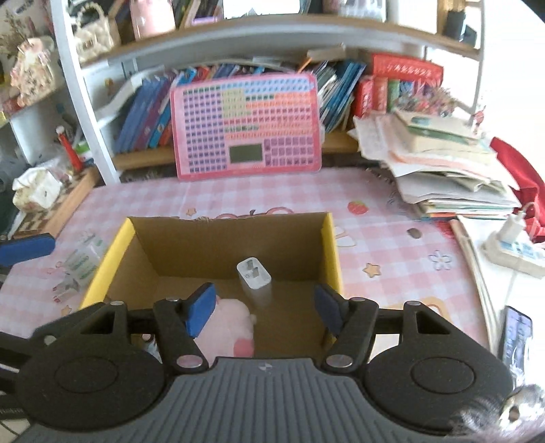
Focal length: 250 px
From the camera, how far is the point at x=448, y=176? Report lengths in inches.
14.2
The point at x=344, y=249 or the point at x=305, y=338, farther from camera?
point at x=344, y=249
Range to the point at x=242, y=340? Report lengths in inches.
8.1
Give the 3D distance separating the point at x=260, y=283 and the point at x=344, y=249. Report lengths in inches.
6.3
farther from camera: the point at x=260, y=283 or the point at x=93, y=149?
point at x=93, y=149
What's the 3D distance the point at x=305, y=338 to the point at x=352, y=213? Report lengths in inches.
9.6
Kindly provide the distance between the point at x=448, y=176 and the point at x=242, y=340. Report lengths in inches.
16.8
